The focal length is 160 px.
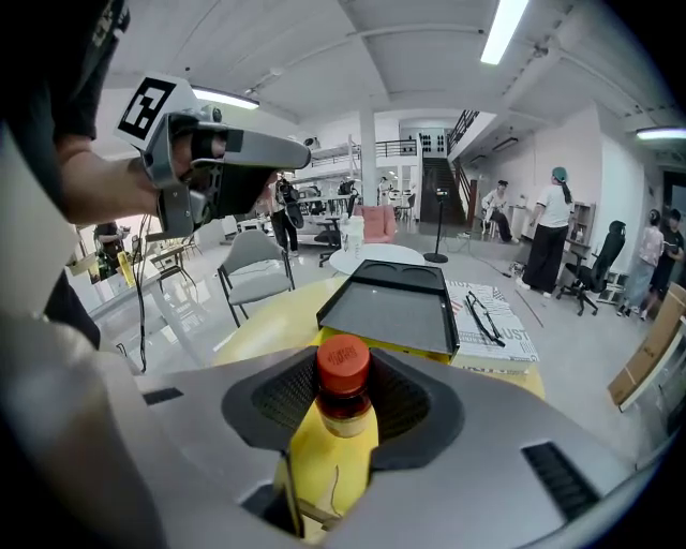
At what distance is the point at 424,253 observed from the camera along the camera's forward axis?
9.002 feet

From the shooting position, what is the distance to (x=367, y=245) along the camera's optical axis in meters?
1.069

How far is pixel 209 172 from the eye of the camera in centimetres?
12.3

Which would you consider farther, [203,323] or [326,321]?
[203,323]

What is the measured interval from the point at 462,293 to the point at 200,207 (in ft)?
1.593

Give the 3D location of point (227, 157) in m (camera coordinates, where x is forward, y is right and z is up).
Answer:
(0.105, -0.099, 0.096)

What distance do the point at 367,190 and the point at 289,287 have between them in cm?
244.5

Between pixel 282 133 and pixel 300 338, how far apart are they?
15.057 ft

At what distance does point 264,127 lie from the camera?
2.788 meters

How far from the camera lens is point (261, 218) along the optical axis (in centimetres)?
272.1

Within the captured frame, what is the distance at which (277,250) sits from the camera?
126.1cm

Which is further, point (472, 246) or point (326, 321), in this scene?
point (472, 246)

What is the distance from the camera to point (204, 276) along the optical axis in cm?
257.0

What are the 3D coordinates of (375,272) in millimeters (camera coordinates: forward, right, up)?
(369, 73, -8)

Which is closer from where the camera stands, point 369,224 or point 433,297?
point 433,297

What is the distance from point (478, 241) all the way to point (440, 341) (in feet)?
10.491

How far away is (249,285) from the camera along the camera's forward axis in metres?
1.084
